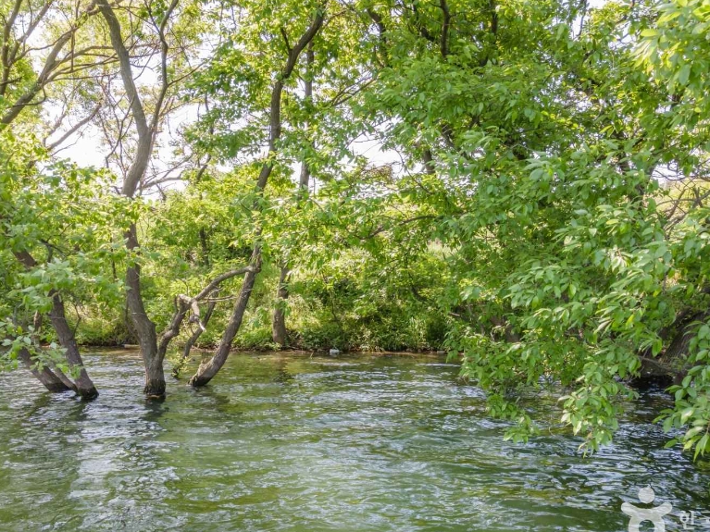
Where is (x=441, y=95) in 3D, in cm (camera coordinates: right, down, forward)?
(120, -238, 822)

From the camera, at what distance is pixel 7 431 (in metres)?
11.2

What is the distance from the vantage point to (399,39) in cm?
1099

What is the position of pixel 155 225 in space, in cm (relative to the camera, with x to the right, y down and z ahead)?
(-535, -109, 1596)

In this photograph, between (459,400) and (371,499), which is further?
(459,400)

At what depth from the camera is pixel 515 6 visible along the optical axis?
950 cm

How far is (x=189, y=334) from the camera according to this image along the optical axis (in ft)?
65.7

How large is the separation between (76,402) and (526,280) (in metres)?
11.5

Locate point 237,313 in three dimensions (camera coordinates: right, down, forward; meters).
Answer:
(-2.99, 1.20, 15.13)

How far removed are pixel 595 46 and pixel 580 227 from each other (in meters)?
4.16

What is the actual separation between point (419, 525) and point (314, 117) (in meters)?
9.85

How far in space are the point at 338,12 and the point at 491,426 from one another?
10372mm

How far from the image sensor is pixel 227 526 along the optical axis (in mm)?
7108

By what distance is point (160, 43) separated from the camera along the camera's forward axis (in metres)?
15.1

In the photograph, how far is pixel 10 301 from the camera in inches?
422

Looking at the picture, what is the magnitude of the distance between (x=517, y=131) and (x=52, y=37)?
14.3 meters

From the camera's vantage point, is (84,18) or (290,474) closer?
(290,474)

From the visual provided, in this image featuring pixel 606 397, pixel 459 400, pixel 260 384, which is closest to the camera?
pixel 606 397

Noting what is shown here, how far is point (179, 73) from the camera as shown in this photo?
1741 centimetres

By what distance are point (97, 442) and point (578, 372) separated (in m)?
8.21

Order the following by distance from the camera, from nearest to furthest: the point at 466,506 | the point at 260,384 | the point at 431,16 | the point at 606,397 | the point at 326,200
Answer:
1. the point at 606,397
2. the point at 466,506
3. the point at 326,200
4. the point at 431,16
5. the point at 260,384

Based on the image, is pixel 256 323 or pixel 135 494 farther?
pixel 256 323

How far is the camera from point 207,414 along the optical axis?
1283cm
